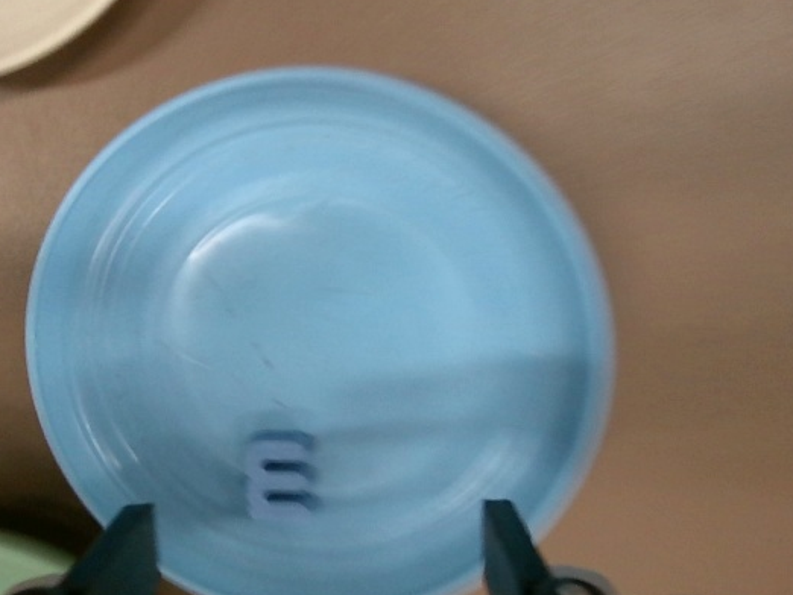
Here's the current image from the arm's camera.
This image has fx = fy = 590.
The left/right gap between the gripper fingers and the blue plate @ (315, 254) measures 0.4 cm to the left.
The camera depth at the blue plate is 21.3 cm.
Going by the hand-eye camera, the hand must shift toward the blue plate up.
